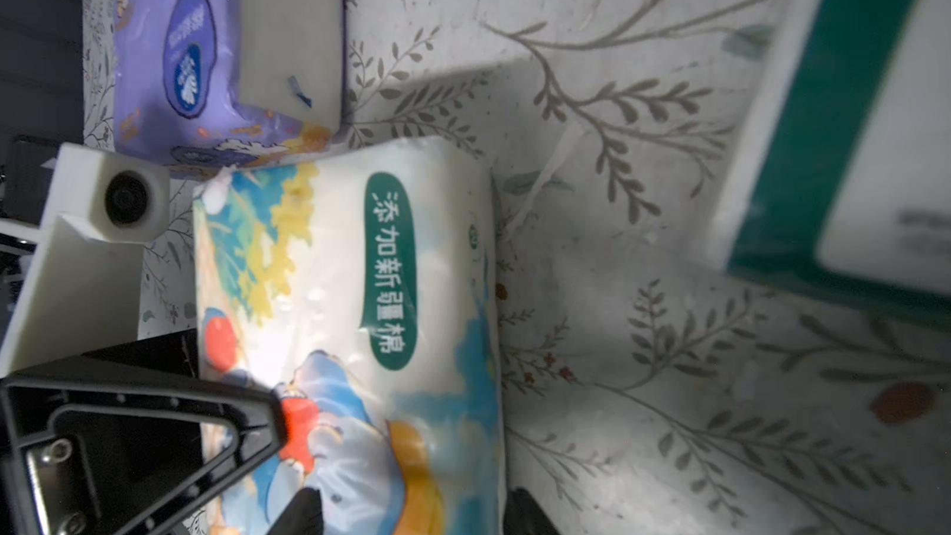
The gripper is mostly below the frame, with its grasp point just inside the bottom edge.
1. Looking at the image, how far left or right of the fingertips is the dark green-and-white pack @ (849,120) in centimetres?
right by 5.6
